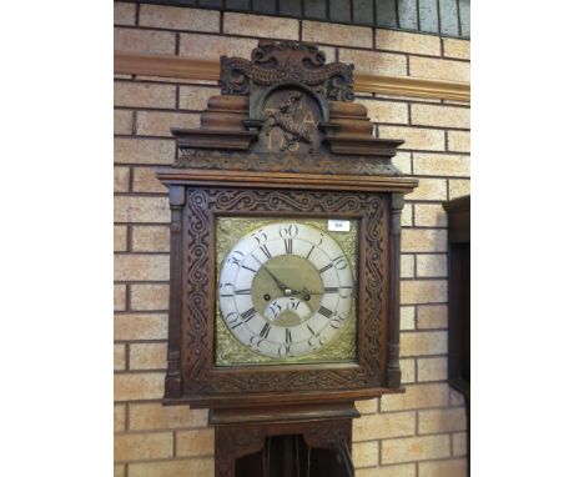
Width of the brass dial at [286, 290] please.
around 29.4 centimetres
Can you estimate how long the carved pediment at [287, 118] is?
around 49.1 centimetres
